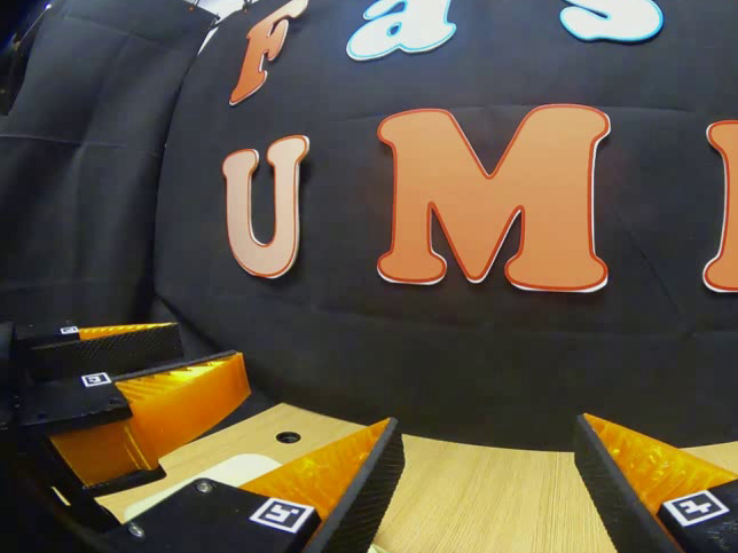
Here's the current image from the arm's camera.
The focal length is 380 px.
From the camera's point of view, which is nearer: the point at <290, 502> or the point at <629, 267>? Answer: the point at <290, 502>
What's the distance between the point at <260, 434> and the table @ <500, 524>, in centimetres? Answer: 52.0 centimeters
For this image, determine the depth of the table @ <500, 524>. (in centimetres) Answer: 39.5 centimeters
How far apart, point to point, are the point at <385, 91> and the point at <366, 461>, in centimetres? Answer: 64.9 centimeters
